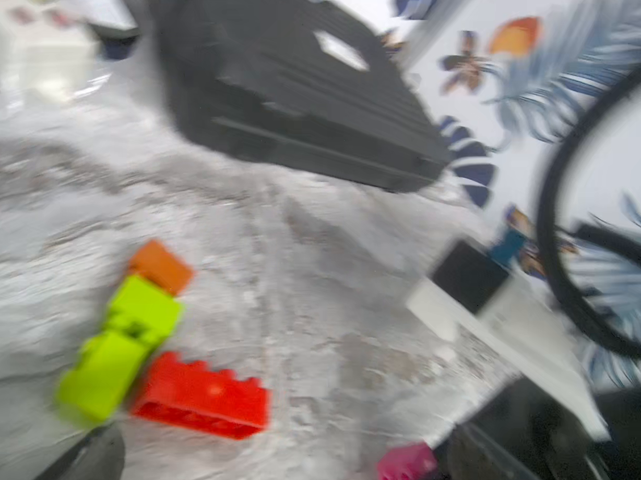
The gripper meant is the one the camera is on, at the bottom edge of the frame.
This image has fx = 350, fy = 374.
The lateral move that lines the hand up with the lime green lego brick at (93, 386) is three inches to the left.
